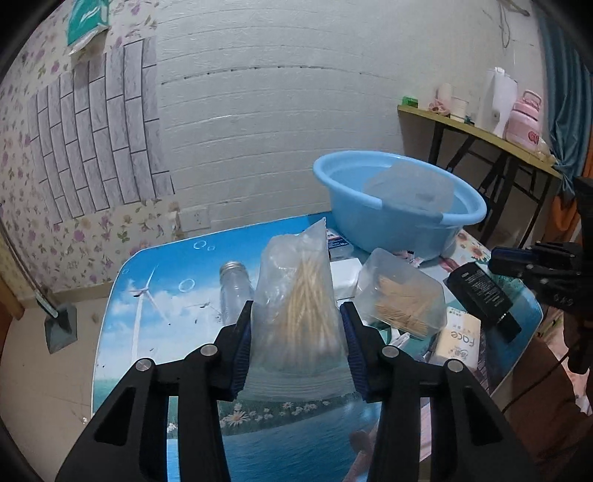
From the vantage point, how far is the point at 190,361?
6.6 centimetres

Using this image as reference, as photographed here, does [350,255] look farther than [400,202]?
Yes

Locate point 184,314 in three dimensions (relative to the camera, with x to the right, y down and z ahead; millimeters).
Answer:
(-121, 71, 214)

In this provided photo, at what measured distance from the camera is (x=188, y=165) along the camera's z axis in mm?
676

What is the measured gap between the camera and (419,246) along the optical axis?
0.233 metres

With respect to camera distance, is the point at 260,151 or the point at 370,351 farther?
the point at 260,151

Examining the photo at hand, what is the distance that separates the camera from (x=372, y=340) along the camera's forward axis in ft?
0.276

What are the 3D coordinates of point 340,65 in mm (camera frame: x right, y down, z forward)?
(149, -638, 592)

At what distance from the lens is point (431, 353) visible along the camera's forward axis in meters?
0.166

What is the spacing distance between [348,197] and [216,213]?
70.0 centimetres

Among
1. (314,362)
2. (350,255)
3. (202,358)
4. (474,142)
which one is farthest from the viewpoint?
(474,142)

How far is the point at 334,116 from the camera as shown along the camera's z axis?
2.347ft

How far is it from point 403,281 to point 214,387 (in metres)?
0.186

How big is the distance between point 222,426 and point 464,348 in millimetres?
213

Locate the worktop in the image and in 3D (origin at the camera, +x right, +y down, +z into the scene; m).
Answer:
(159, 297), at (-0.164, 0.058, 0.230)

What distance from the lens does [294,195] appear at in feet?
2.873

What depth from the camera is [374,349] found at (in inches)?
3.08

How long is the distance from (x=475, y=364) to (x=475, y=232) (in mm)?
1640
